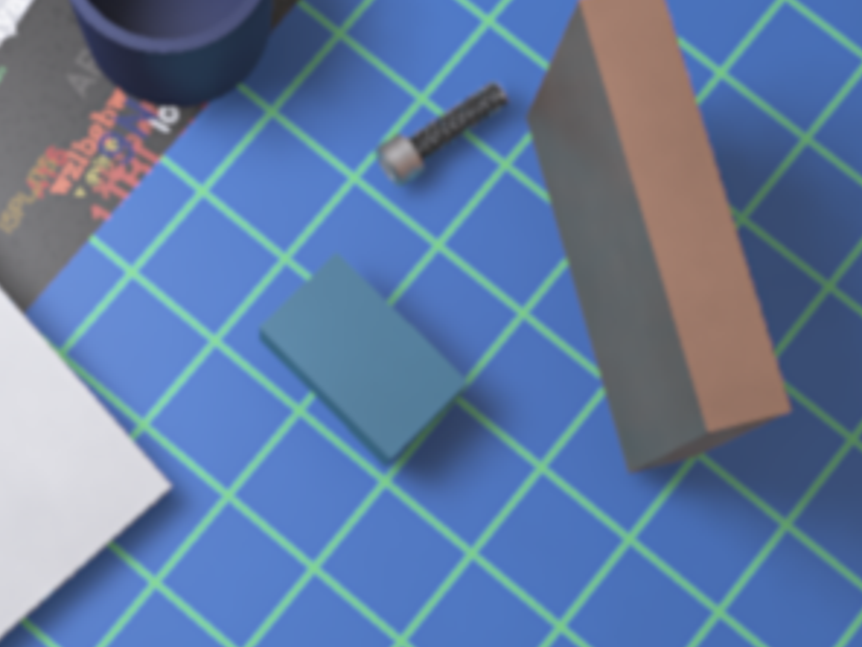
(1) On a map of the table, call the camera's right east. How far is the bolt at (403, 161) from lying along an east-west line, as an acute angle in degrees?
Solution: 35 deg
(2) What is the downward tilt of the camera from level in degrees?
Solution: 78 deg
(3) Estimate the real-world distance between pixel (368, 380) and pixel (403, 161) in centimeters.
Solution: 9.1 centimeters
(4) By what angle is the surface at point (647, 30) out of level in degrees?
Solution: 0 deg
